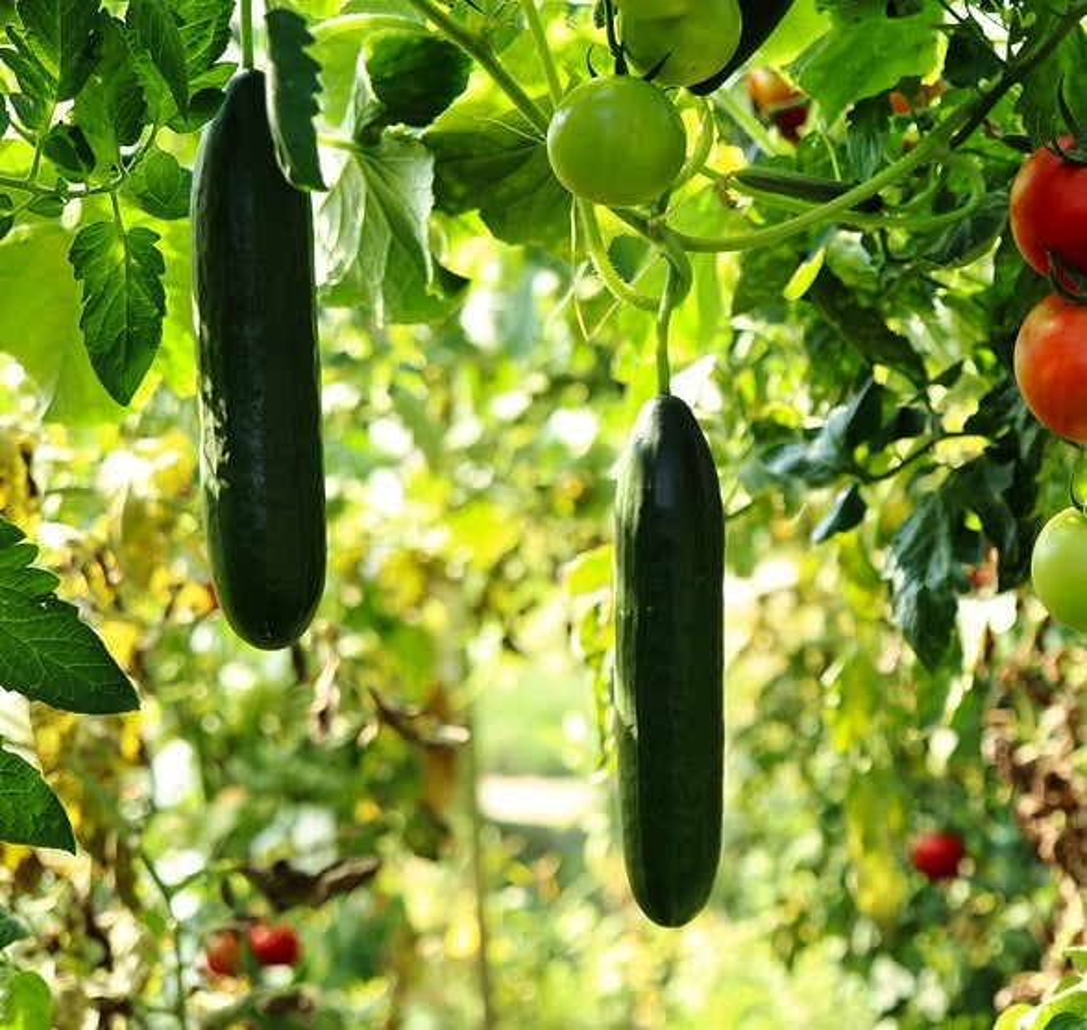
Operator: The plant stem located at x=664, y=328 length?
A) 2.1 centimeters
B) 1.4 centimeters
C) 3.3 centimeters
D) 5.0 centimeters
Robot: D) 5.0 centimeters
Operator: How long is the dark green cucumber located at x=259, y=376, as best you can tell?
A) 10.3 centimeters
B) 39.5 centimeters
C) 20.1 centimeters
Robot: C) 20.1 centimeters
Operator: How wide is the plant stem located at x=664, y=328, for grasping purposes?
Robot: 0.4 centimeters
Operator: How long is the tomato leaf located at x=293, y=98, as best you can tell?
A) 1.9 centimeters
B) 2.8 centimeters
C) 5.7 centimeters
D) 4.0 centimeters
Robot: C) 5.7 centimeters
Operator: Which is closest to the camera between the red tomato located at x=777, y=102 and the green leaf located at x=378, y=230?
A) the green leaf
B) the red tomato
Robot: A) the green leaf
